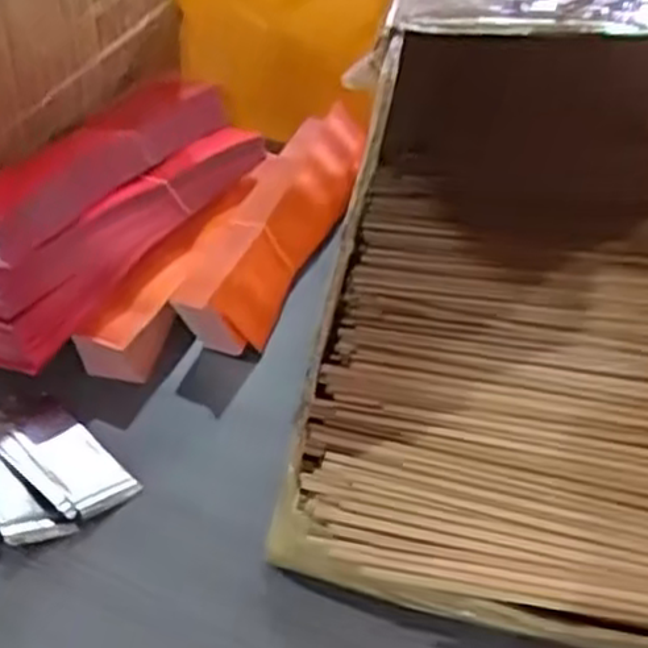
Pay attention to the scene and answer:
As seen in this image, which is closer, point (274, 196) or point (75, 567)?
point (75, 567)

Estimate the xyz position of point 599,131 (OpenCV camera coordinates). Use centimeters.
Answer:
(21.6, -15.2, 82.1)

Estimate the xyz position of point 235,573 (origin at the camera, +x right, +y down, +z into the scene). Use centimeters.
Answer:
(-5.4, 15.2, 55.1)

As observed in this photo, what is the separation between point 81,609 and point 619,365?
0.370 meters

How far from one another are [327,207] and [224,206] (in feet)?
0.300

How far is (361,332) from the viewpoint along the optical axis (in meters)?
0.639

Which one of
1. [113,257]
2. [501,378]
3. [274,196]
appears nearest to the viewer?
[501,378]

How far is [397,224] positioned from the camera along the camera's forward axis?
75.9 centimetres

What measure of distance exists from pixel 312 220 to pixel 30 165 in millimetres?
236

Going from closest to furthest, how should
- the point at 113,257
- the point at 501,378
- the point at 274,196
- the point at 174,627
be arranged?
the point at 174,627 < the point at 501,378 < the point at 113,257 < the point at 274,196

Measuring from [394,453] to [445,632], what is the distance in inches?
4.20

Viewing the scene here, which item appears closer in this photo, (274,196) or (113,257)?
(113,257)

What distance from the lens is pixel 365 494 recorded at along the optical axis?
0.527m

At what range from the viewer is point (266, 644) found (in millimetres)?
514

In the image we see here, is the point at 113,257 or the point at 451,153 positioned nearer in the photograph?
the point at 113,257

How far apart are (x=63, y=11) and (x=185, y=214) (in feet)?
0.672

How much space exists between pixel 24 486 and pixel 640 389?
1.287ft

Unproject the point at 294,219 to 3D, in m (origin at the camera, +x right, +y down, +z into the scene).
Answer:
(-0.027, -0.082, 0.762)

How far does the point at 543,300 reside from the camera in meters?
0.674

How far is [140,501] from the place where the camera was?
57.8 centimetres

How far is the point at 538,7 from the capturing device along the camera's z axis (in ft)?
1.985

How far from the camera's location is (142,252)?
2.286ft

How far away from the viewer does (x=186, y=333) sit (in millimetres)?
681
